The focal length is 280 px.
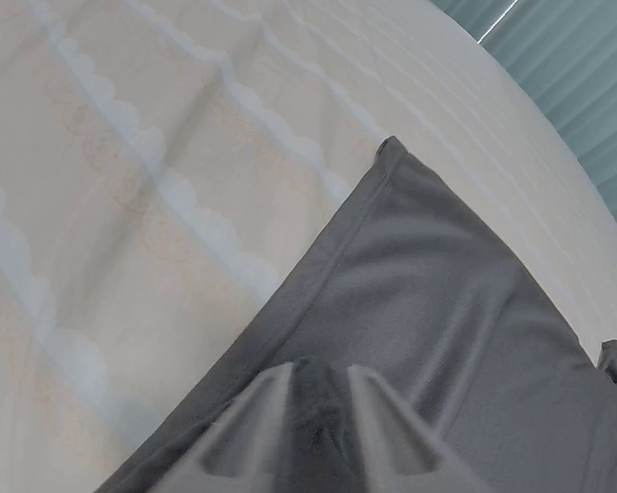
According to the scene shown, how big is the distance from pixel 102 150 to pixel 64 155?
0.75 inches

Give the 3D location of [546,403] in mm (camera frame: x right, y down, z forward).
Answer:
(191, 132, 165)

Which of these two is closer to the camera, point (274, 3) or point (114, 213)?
point (114, 213)

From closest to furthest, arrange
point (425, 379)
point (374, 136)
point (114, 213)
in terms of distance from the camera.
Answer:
point (114, 213) → point (425, 379) → point (374, 136)

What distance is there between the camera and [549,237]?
0.290 m

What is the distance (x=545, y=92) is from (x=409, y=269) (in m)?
1.530

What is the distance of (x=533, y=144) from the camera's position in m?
0.455

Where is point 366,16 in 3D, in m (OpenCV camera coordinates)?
(0.086, -0.352, 0.341)

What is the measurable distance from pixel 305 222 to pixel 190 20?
7.77 inches

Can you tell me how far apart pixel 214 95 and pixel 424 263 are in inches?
6.50

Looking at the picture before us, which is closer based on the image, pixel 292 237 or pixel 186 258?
pixel 186 258

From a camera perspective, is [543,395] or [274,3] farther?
[274,3]

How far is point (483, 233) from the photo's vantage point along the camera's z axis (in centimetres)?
20.2

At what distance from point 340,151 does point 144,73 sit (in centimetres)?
13.5

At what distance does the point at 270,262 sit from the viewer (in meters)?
0.129

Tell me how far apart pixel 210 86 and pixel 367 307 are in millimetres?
160

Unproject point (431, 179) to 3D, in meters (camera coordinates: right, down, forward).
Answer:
(0.096, -0.052, 0.202)

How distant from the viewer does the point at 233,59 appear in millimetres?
173

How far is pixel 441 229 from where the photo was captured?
0.598 feet

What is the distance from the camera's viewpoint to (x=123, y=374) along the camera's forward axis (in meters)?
0.088

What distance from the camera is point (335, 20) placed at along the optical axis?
0.283 m

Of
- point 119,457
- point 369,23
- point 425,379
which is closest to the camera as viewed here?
point 119,457

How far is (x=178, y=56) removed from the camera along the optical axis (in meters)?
0.153
